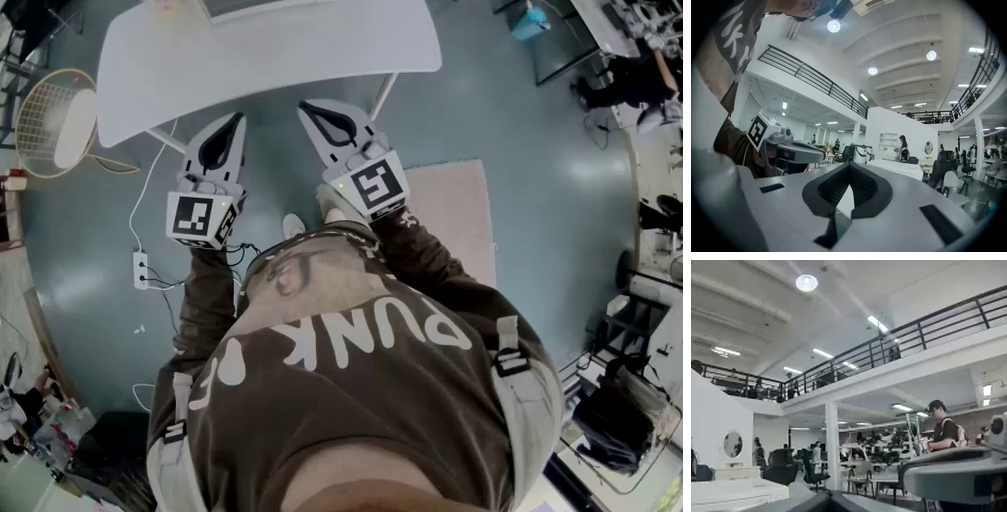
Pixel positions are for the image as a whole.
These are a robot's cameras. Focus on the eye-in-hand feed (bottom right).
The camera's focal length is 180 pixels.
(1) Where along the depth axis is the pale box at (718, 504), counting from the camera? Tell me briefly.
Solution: Maybe 0.36 meters.
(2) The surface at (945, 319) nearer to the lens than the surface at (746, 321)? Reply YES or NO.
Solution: YES
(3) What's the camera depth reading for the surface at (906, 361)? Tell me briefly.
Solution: Around 3.51 meters.
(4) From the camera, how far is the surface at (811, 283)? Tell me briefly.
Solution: It's 3.91 meters away.
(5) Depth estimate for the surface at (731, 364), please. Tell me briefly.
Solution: It's about 5.89 meters away.
